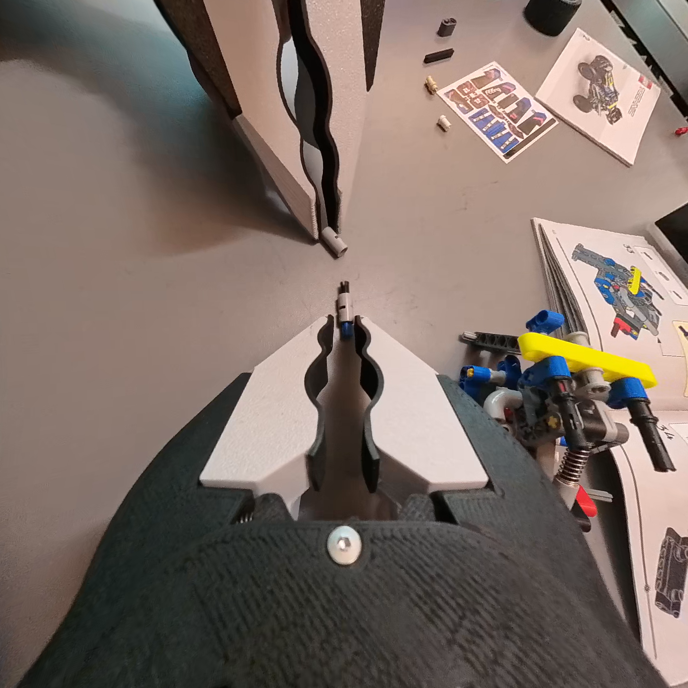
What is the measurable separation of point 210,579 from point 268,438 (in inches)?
1.20

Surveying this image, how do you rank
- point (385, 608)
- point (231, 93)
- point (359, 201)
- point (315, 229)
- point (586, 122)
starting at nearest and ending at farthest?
1. point (385, 608)
2. point (231, 93)
3. point (315, 229)
4. point (359, 201)
5. point (586, 122)

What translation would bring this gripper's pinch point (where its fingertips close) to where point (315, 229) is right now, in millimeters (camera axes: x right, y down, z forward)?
(-16, -49, 8)

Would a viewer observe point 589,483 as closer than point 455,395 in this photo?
No

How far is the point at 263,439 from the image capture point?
0.072 metres

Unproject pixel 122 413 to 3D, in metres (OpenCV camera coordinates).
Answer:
(-0.096, 0.030, 0.124)

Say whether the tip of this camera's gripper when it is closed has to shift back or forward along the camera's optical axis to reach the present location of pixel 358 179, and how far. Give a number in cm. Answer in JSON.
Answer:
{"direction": "forward", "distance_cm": 3.4}

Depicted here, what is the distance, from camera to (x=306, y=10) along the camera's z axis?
11.2cm

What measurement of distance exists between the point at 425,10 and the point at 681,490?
398mm

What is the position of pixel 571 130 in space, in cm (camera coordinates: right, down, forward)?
(19.7, -18.5, 25.0)

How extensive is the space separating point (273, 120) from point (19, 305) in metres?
0.137

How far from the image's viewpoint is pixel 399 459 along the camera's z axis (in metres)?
0.068

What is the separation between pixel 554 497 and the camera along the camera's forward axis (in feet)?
0.200

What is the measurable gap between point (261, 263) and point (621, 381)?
0.168 meters

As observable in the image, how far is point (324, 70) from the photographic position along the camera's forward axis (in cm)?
12.4

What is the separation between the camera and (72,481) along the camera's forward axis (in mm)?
115

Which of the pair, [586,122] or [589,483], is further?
[586,122]

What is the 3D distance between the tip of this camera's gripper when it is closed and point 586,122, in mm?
299

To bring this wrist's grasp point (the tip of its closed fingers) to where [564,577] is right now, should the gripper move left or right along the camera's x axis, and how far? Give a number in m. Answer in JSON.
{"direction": "right", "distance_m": 0.038}

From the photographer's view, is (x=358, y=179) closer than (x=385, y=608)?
No

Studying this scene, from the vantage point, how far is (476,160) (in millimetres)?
215

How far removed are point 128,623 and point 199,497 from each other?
0.021m

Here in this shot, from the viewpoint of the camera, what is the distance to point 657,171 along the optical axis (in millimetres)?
260

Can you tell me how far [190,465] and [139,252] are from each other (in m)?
0.127

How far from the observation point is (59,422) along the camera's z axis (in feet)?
0.390

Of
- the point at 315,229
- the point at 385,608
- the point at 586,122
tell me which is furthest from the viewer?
the point at 586,122

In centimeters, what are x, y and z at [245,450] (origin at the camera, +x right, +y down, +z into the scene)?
(-2.4, 2.6, 7.0)
